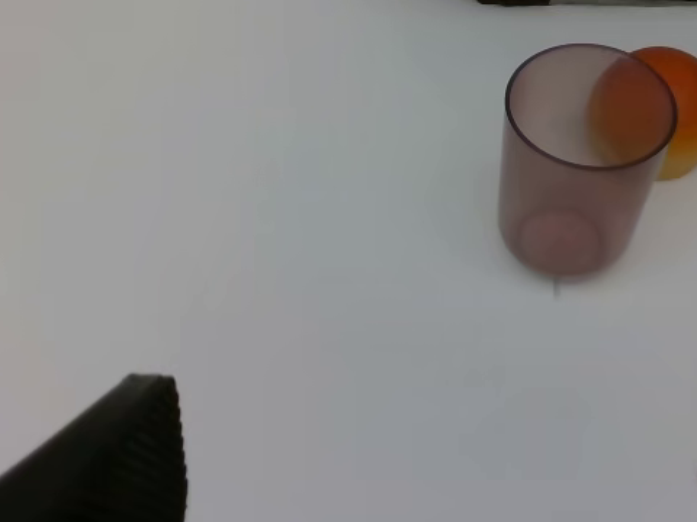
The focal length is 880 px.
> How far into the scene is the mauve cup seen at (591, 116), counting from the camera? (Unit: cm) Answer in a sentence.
The distance from the camera to the mauve cup seen at (591, 116) is 40.7 centimeters.
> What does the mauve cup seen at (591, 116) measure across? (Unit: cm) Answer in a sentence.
The width across the mauve cup seen at (591, 116) works out to 6.4 centimeters.
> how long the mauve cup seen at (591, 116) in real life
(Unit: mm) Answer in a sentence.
End to end, the mauve cup seen at (591, 116) spans about 106 millimeters.
